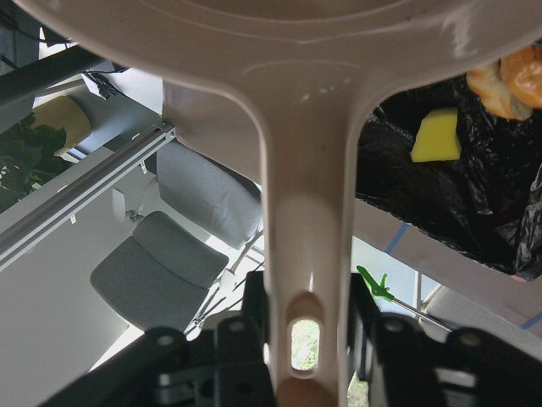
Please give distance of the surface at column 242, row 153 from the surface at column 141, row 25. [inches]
25.3 inches

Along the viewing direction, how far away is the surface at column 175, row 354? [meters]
0.097 meters

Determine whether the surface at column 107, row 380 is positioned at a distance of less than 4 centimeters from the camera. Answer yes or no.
no

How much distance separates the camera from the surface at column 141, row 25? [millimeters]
128 millimeters

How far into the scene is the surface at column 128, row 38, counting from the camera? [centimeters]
12.4 centimeters

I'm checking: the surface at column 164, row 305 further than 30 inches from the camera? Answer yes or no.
yes

